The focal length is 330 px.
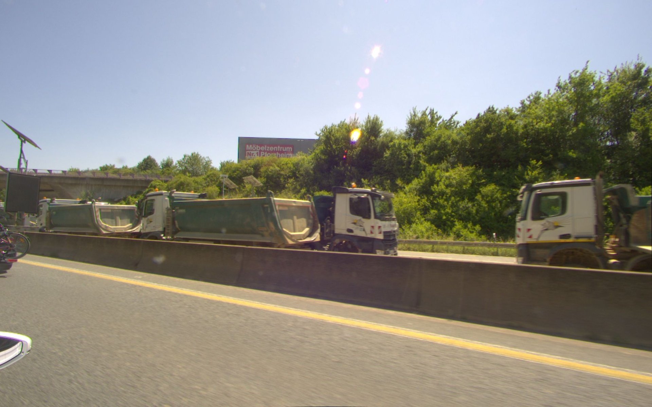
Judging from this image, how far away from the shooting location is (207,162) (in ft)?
256

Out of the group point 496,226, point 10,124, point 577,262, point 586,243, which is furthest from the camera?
point 496,226

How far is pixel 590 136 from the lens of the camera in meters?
28.3

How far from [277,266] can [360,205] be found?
5.92m

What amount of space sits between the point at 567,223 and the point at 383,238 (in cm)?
565

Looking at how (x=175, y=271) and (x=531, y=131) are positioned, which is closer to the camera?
(x=175, y=271)

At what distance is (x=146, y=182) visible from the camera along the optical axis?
60.9 m

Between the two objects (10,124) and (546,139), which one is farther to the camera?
(546,139)

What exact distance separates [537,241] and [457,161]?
22.1 meters

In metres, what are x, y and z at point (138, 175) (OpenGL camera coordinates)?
(-42.62, 7.40, -75.54)

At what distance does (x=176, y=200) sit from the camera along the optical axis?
46.7 ft

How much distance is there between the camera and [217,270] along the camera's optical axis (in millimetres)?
7811

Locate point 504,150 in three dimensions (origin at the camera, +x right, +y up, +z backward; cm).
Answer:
(1504, 484, -2815)

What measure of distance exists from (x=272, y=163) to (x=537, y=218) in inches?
1679

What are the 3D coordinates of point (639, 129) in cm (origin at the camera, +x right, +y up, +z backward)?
(2251, 557, -2393)

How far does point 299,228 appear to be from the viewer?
12.4m

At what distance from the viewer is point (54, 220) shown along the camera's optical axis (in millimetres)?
21079

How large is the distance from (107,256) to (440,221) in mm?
22762

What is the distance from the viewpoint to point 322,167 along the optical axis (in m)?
42.3

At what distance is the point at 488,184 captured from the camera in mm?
26839

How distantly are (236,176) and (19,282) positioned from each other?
150 feet

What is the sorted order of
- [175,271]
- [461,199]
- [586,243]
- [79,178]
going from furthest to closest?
1. [79,178]
2. [461,199]
3. [586,243]
4. [175,271]

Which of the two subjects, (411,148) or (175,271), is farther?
(411,148)
